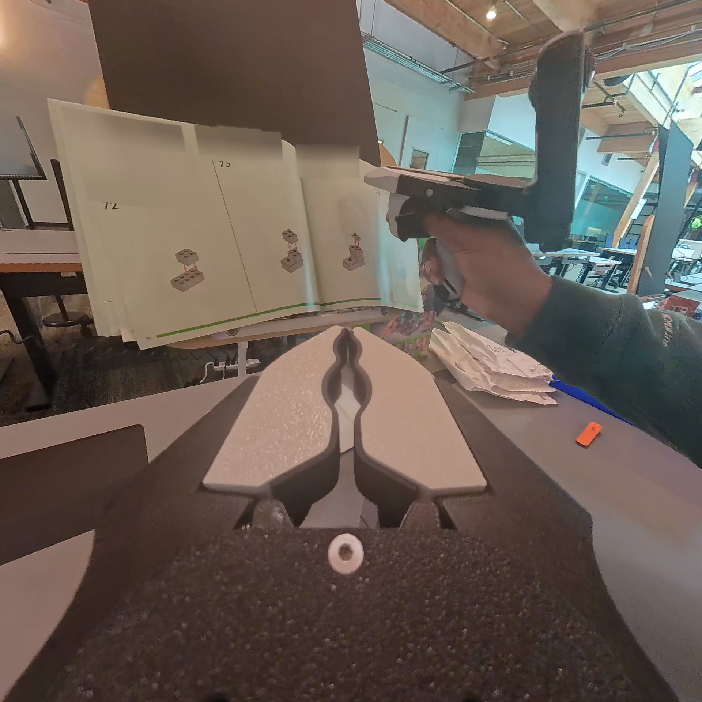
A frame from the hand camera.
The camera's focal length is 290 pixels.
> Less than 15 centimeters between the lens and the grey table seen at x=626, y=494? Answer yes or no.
No
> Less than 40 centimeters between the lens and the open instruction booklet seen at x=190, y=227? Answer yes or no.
Yes
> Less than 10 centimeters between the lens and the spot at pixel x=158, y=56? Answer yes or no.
No
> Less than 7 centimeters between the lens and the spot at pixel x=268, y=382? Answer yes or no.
No
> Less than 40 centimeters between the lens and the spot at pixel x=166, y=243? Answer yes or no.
Yes
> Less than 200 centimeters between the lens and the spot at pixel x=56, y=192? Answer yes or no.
No
